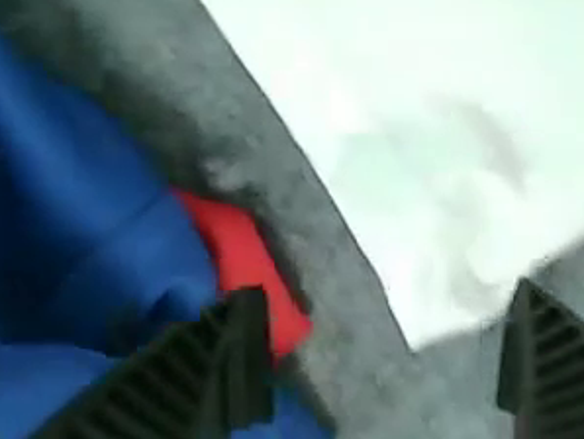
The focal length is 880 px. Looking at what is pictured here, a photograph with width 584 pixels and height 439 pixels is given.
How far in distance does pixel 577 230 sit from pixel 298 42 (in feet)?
0.265

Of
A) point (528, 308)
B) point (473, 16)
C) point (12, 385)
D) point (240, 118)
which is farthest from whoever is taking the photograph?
point (240, 118)

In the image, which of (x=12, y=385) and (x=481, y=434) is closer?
(x=12, y=385)

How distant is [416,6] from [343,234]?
2.37 inches

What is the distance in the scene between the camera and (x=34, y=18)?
0.219 meters

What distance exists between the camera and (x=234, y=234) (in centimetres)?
21.4

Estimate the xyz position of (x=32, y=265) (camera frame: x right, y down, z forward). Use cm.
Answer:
(-5.7, 1.0, 19.8)

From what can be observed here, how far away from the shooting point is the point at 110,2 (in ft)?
0.704

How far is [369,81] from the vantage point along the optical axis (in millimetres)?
207

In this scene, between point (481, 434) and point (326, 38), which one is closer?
point (326, 38)

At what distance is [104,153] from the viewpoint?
0.199m

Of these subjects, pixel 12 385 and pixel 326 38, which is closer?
pixel 12 385

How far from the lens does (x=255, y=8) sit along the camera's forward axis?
0.209 metres

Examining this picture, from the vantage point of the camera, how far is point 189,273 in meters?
0.201

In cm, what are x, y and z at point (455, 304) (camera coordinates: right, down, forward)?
(4.0, 2.1, 21.9)

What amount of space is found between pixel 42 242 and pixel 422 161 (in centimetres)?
8.9

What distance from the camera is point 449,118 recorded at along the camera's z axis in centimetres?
20.4

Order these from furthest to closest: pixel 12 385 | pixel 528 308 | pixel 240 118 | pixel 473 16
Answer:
pixel 240 118 > pixel 473 16 > pixel 12 385 > pixel 528 308

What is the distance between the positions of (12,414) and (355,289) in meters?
0.094

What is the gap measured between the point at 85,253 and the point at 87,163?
0.78 inches

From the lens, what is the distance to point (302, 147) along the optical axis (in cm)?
21.9

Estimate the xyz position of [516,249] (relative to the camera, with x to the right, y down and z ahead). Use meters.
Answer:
(0.054, 0.007, 0.213)

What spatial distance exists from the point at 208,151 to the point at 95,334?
0.054 metres
